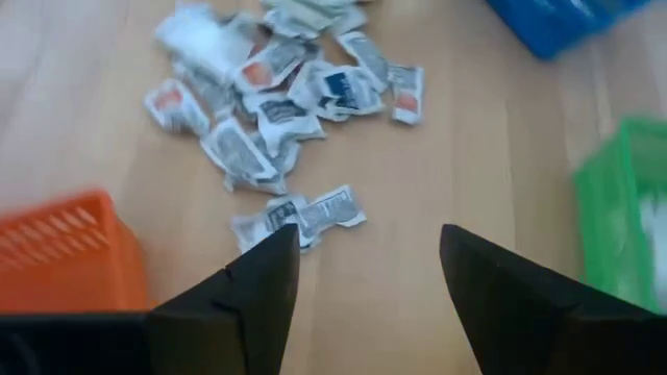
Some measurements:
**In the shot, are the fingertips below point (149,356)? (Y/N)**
N

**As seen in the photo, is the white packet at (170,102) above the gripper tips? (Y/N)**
Y

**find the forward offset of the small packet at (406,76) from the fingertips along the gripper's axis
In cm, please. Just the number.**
19.5

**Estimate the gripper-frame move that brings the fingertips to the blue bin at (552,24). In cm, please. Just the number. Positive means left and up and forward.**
-16.6, 8.5, 20.5

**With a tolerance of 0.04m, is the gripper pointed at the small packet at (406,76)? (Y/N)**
N

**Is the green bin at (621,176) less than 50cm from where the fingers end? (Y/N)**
Y

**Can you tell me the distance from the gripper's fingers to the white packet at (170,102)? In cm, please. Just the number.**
20.7

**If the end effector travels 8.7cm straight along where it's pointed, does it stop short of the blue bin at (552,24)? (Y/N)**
Y

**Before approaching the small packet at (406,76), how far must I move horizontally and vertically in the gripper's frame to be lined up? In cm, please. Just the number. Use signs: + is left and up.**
-4.8, 4.4

